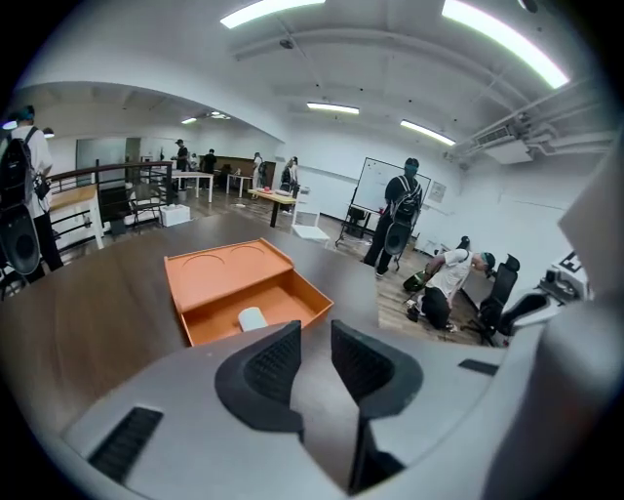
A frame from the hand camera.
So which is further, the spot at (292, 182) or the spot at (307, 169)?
The spot at (307, 169)

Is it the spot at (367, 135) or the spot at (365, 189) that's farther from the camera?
The spot at (367, 135)

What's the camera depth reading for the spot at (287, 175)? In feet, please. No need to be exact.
Around 13 ft

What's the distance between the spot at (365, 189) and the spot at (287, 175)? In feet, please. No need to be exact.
Around 8 ft

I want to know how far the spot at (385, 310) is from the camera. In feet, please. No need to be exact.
Around 5 ft

